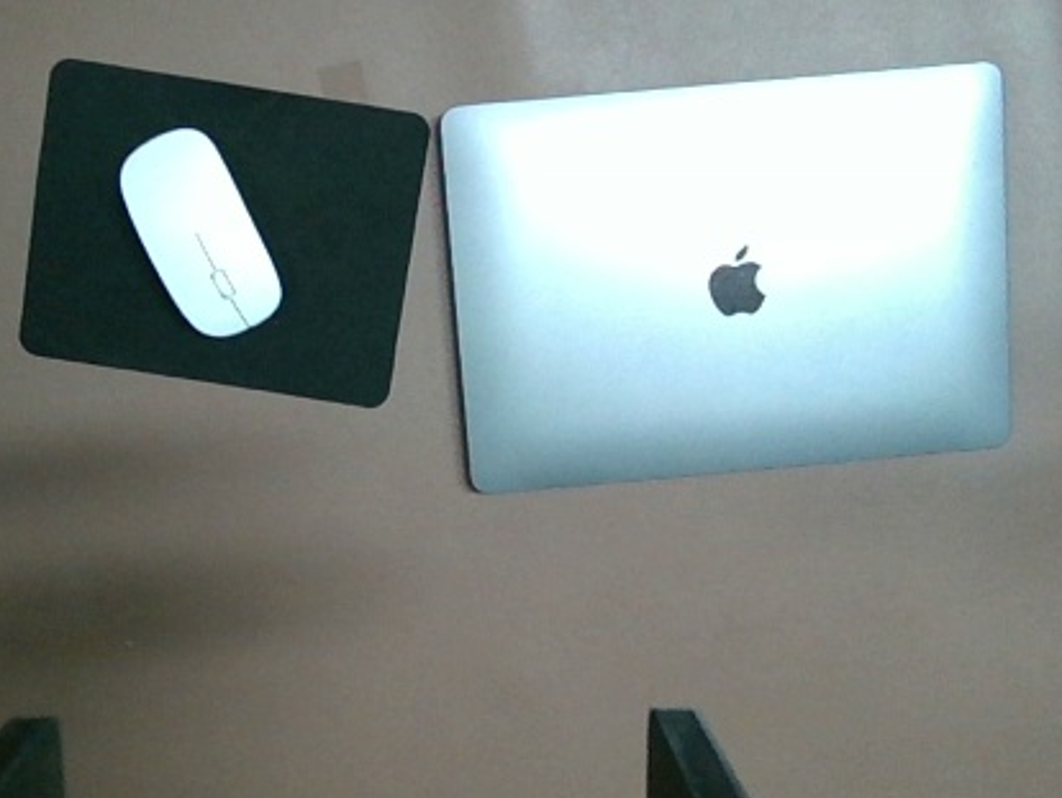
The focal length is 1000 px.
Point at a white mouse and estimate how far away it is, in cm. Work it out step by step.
Pixel: (185, 206)
Endpoints: (151, 139), (246, 329)
Size in the image = √((246 - 151)² + (329 - 139)²) = 212 px
Actual size ≈ 11.1 cm
Distance = focal length × actual size / size in the image = 1000 × 11.1 / 212 = 52.4 cm
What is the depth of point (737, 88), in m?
0.531
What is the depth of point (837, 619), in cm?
56.6
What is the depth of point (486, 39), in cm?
53.1
